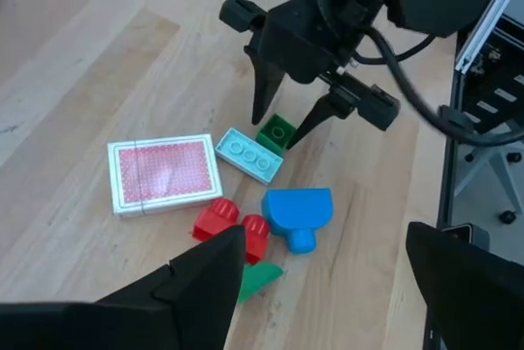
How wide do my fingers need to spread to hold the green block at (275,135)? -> My estimate is 0.030m.
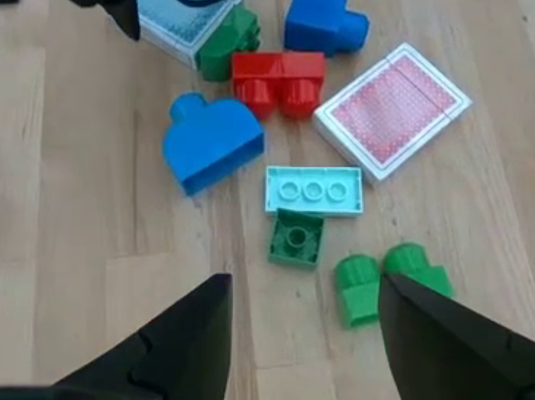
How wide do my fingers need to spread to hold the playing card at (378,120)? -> My estimate is 0.064m.
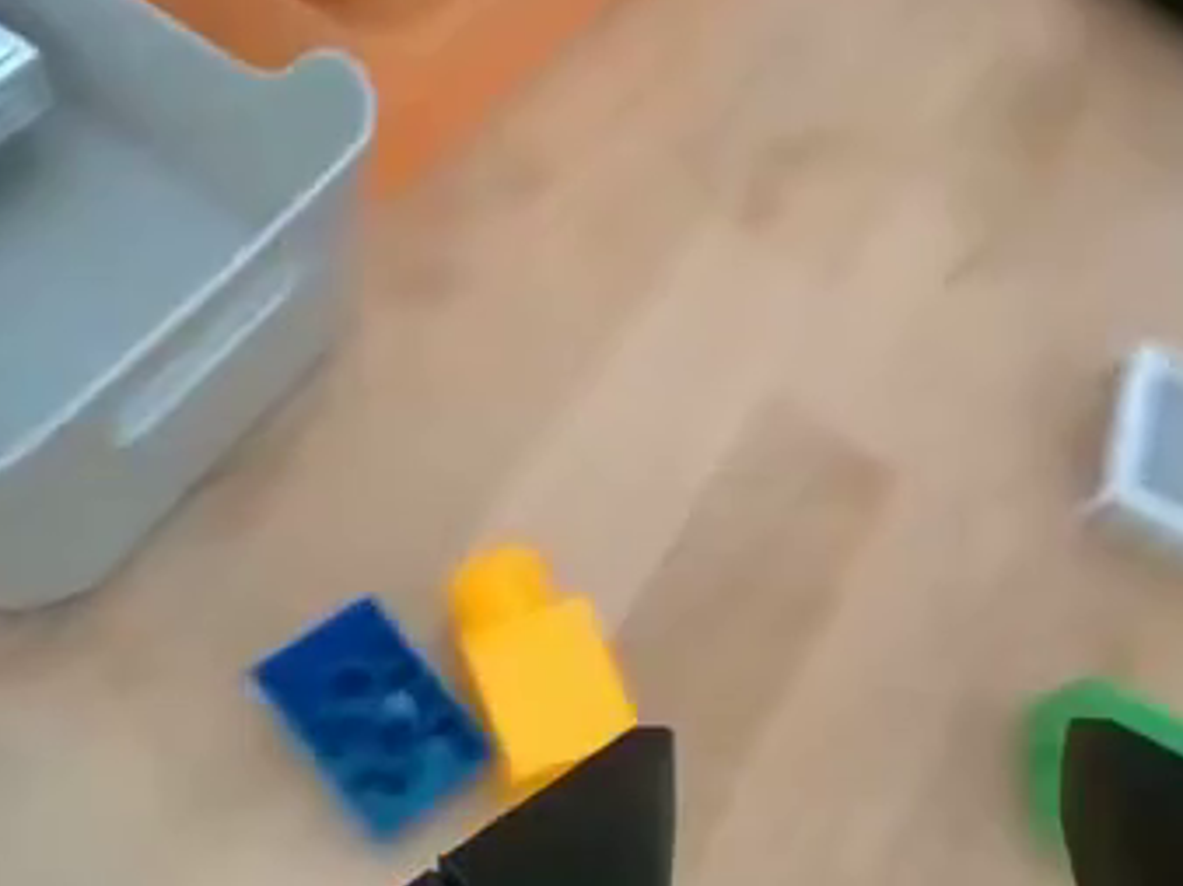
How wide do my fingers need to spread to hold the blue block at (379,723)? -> My estimate is 0.032m.
